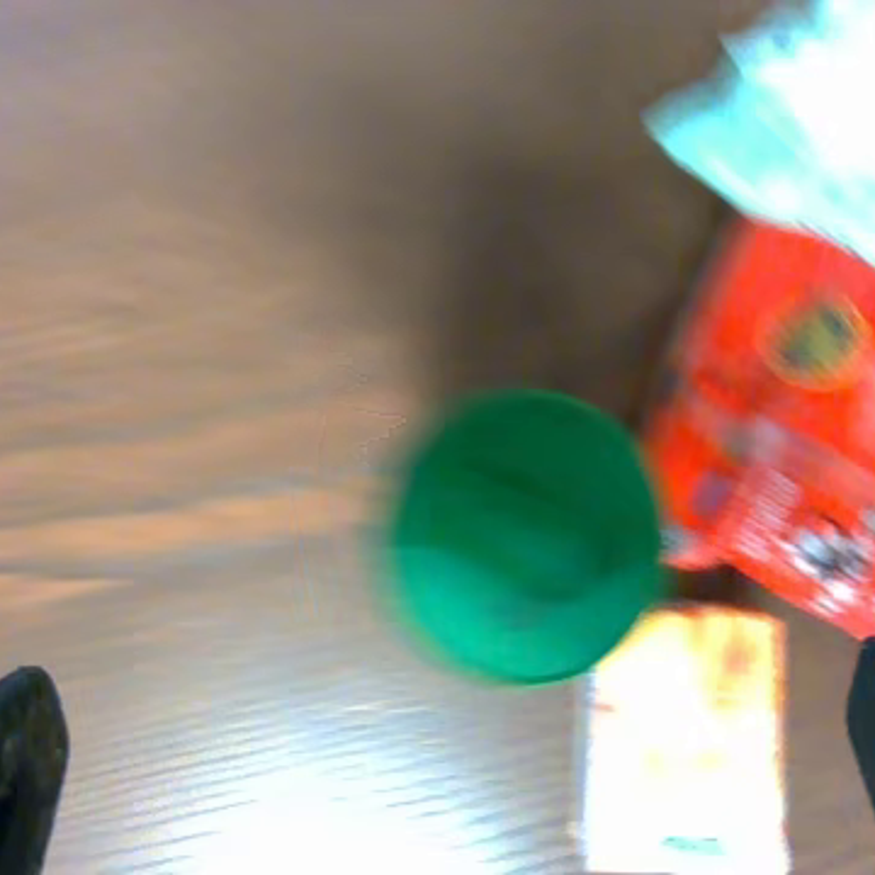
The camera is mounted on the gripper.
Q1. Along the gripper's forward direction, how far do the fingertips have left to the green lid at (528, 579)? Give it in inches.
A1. 2.8 inches more.

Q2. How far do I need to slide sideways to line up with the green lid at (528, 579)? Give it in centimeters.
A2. Roughly 2.0 centimeters right for the green lid at (528, 579).

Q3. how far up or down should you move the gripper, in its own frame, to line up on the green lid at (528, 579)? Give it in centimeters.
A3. In the tool frame, the vertical correction needed to align with the green lid at (528, 579) is 3.0 centimeters down.

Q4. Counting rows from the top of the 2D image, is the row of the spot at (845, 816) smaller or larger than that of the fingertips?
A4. The row number is larger for the spot at (845, 816).

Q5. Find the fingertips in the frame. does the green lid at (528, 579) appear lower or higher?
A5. In the frame, the green lid at (528, 579) appears higher than the fingertips.

